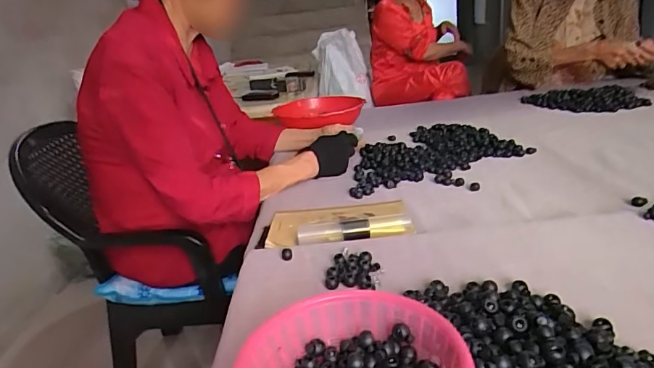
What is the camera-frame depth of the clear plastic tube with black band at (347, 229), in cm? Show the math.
Opposite edges: (296, 236), (412, 223)
Real size across the line of sight ≈ 15.6 cm
Apparent size = √((412 - 296)² + (236 - 223)²) = 117 px
Focal length ≈ 460 px
Distance from the camera = focal length × real size / apparent size = 460 × 15.6 / 117 = 61.3 cm
